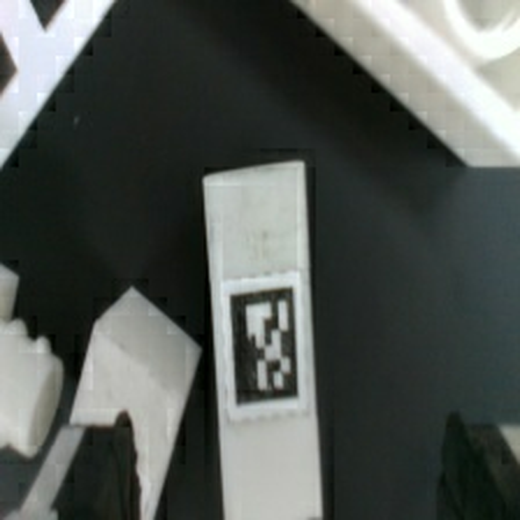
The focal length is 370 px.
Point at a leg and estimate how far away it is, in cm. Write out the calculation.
Pixel: (261, 279)
Opposite edges: (214, 344), (311, 339)
Span in the image = √((311 - 214)² + (344 - 339)²) = 97 px
True span ≈ 3.0 cm
Depth = focal length · true span / span in the image = 370 · 3.0 / 97 = 11.4 cm
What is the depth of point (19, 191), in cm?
14.0
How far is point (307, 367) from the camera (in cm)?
11.3
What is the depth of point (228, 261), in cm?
11.1
